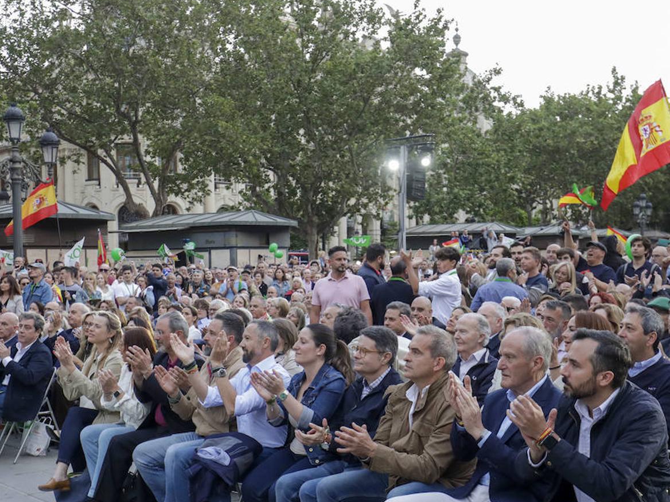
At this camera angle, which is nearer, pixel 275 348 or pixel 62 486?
pixel 275 348

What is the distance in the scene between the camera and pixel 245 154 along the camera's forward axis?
113 feet

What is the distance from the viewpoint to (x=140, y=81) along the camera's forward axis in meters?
33.7

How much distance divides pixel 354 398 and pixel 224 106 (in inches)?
1105

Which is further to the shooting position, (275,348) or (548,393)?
(275,348)

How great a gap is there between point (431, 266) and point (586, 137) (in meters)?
35.7

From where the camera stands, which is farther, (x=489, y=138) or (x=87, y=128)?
(x=489, y=138)

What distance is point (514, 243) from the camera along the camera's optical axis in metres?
25.5

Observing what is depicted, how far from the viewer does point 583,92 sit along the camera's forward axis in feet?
185

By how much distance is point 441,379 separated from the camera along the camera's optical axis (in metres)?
5.30

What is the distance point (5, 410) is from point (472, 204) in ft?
128

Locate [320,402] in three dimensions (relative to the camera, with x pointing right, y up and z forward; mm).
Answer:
(-93, -1002, 5988)

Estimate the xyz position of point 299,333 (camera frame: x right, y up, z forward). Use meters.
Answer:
(-0.25, -0.58, 6.30)

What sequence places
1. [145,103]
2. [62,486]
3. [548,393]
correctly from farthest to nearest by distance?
[145,103] → [62,486] → [548,393]

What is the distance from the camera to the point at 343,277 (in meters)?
10.3

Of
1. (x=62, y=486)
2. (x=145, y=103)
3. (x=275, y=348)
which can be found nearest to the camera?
(x=275, y=348)

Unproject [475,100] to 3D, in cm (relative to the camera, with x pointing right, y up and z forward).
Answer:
(712, 762, 4572)

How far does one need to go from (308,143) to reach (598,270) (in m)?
26.8

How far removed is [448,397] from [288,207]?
112ft

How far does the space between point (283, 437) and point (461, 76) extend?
109 ft

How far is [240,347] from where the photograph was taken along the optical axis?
23.2 feet

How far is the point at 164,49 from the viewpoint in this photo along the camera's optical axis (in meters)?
33.1

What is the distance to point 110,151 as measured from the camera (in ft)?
120
